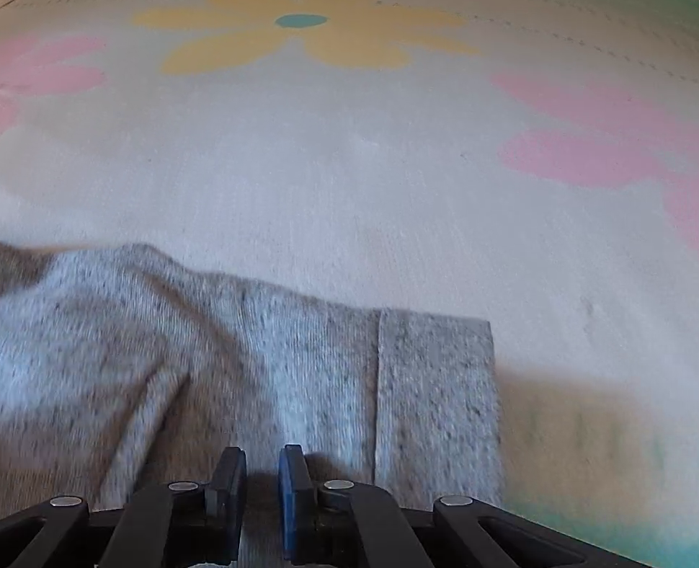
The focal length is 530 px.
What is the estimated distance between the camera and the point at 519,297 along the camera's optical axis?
28.8cm

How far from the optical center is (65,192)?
333mm

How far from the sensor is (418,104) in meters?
0.426

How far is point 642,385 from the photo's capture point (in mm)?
256

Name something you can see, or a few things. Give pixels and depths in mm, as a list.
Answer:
- blanket [344,182]: 346 mm

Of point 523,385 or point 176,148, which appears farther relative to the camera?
point 176,148

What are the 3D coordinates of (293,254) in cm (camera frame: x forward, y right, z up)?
(29.7, -3.0, 1.6)

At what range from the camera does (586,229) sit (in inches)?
13.07

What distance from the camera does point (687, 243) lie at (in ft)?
1.102

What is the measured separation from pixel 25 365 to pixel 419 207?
0.785 ft

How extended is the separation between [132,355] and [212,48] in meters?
0.416

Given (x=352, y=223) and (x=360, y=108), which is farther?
(x=360, y=108)

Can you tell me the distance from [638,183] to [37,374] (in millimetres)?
411

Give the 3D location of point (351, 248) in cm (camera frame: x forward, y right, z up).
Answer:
(30.3, 0.1, 2.0)

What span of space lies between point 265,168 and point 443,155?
0.407ft

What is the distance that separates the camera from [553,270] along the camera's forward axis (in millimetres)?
304

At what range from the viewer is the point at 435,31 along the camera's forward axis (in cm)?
54.1
